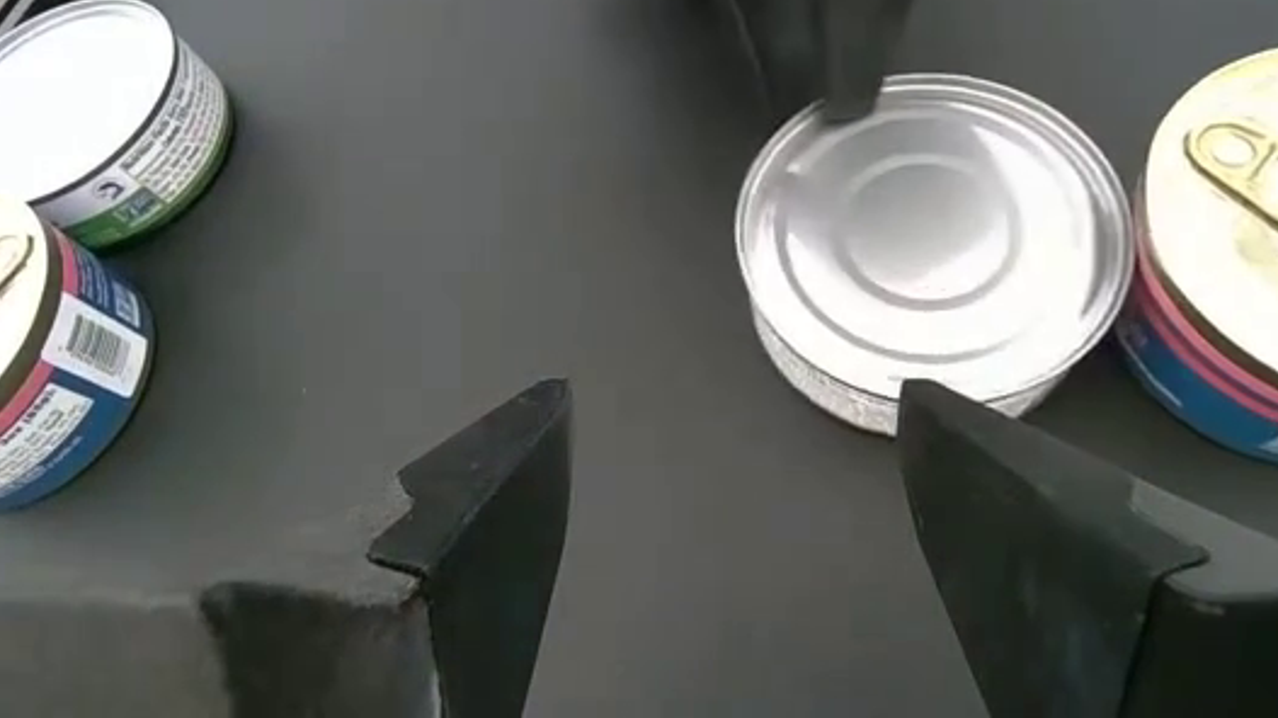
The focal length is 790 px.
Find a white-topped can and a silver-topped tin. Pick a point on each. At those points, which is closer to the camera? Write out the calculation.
White-topped can: pixel (81, 120), depth: about 24.8 cm
Silver-topped tin: pixel (937, 246), depth: about 17.2 cm
Compare the depths: 17.2 < 24.8
Closer to the camera: silver-topped tin
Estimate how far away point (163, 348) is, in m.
0.24
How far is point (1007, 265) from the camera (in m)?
0.17
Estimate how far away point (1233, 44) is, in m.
0.22
